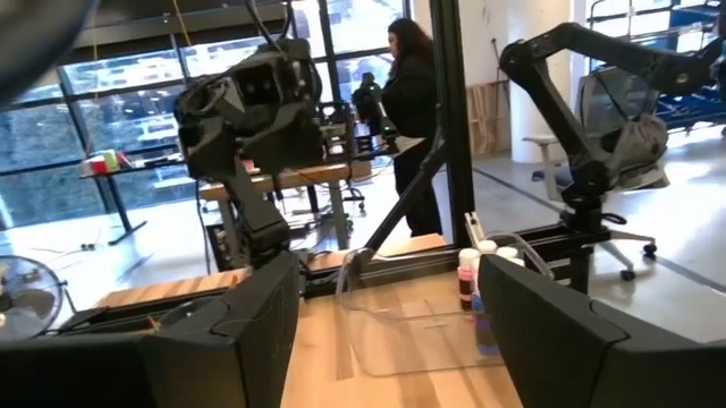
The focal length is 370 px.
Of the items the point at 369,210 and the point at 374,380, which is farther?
the point at 369,210

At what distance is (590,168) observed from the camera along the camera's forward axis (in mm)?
640

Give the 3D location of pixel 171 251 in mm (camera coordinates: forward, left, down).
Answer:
(3384, 1792, 404)

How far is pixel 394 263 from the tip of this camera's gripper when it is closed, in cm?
55.6

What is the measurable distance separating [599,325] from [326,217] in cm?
334.6

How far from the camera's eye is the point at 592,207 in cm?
67.5

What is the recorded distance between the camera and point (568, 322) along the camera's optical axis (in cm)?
6.7

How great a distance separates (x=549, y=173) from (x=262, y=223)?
1.935 meters

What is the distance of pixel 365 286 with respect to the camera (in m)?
0.658

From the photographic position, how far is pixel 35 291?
7.365ft

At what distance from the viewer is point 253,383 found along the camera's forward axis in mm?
63

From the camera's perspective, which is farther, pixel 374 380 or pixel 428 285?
pixel 428 285

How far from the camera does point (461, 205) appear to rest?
2.089 ft

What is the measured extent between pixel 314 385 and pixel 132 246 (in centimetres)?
401.9

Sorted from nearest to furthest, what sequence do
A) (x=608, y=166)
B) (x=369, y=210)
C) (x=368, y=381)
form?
(x=368, y=381), (x=608, y=166), (x=369, y=210)

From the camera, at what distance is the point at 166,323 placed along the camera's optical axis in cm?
41.0

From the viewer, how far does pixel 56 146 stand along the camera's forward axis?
411.2cm

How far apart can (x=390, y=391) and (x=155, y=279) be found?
2945 millimetres

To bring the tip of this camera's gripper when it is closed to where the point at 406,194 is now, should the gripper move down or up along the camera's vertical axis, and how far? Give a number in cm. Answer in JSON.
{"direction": "up", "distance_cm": 4.1}

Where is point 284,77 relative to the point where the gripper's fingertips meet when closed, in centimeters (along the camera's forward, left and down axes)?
(25.3, 9.0, -14.8)

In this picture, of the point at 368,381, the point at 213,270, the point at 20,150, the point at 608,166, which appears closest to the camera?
the point at 368,381

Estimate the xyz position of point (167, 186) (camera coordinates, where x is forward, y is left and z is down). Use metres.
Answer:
(4.207, 2.279, -0.242)

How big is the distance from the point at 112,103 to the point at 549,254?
4.814m

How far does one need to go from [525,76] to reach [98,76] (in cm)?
481.3

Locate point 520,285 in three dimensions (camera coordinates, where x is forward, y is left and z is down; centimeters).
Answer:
(8.3, -3.5, 1.8)

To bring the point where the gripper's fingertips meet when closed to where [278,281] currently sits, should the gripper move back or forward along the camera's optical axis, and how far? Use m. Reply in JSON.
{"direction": "back", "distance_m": 0.027}

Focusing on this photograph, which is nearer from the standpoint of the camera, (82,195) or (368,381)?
(368,381)
